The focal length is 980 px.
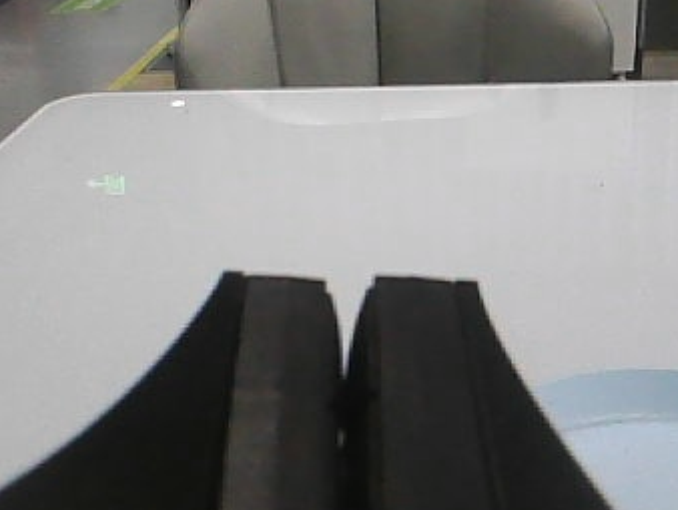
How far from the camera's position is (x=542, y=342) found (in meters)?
0.502

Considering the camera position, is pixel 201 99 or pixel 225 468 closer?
pixel 225 468

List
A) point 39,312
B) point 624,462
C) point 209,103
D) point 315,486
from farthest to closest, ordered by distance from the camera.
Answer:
1. point 209,103
2. point 39,312
3. point 624,462
4. point 315,486

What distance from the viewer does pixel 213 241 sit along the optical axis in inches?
24.62

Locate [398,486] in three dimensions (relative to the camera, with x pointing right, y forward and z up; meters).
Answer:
(0.005, 0.081, -0.018)

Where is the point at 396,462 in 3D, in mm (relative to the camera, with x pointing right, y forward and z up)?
(5, 84, -17)

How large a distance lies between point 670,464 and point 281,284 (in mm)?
342

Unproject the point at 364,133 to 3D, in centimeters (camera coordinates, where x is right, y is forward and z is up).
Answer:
(2.0, 79.4, 9.8)

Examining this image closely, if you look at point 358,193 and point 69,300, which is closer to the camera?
point 69,300

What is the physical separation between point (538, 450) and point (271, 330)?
0.031 metres

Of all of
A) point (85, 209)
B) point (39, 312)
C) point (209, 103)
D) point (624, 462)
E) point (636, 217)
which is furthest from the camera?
point (209, 103)

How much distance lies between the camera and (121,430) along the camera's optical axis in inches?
3.42

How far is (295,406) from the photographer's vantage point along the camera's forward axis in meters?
0.092

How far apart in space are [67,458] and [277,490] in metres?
0.017

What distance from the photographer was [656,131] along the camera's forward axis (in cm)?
76.6

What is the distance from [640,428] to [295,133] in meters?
0.436

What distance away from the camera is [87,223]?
660mm

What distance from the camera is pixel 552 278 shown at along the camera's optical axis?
561 mm

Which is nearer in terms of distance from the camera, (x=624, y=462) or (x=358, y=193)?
(x=624, y=462)

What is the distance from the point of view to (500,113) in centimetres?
82.4

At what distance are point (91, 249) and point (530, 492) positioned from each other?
0.566 metres

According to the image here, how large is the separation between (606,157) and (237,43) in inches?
20.01

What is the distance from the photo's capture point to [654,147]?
2.413 feet
